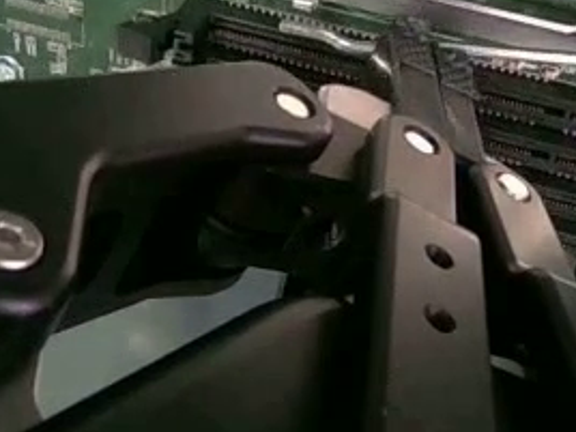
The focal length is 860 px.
Prompt: In this image, is the surface at 310,52 over 9 in away from the camera?
Response: No

Prompt: whether the surface at 372,366 is farther from the viewer than the surface at 540,228
Response: No

Prompt: How far would I have to move to get from the surface at 132,112 to the surface at 16,18 in a straight line, in inches? Just the number.
Response: 4.1

Prompt: Camera distance of the surface at 568,224, in inches? Just the number.
Response: 6.8

Prompt: The surface at 540,228 and the surface at 336,72: distance, in inches? Just the number.
Response: 2.5

Prompt: Please tell me the depth of the surface at 16,18 as seen from the camera. Use inches. Just the number.
Response: 7.3

Prompt: How far is the surface at 132,112 from where the picture was taken, in inches? Just the number.
Response: 3.7

